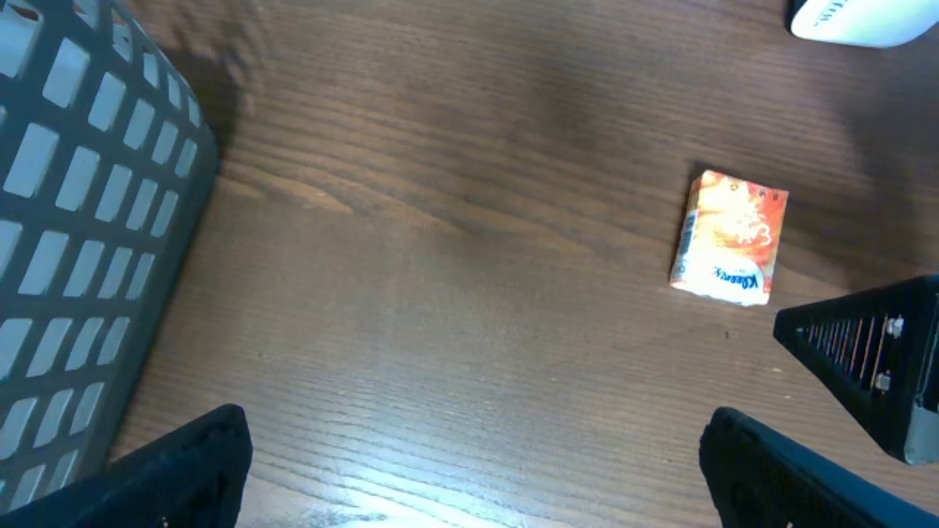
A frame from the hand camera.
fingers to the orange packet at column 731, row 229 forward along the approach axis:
0.204 metres
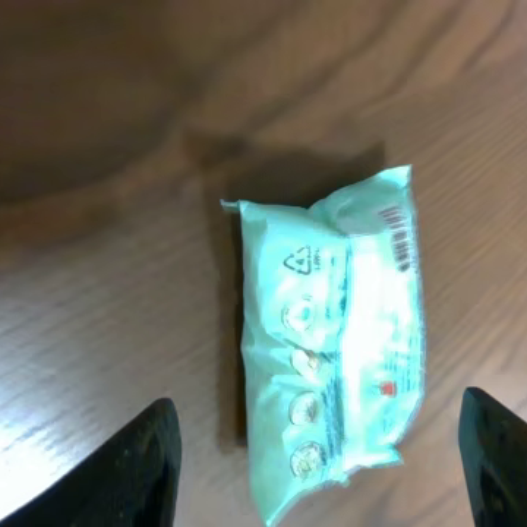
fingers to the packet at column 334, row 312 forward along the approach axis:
0.063 metres
